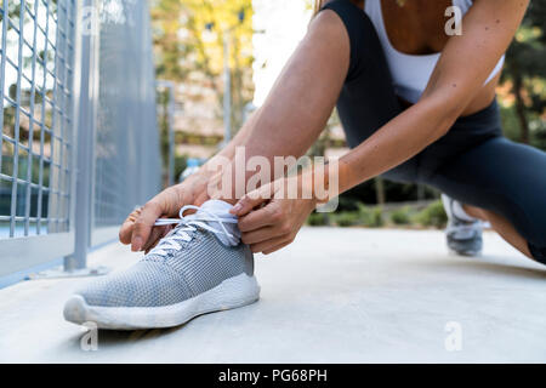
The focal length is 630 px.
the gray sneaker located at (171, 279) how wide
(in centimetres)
9.6 cm

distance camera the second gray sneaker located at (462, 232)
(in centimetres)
159.1 cm

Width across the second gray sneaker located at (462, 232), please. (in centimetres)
10.0 cm

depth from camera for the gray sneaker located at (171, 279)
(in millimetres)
724 mm

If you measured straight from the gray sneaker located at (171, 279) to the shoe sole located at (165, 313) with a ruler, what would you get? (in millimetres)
42 mm

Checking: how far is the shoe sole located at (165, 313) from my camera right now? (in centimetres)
69.9 cm

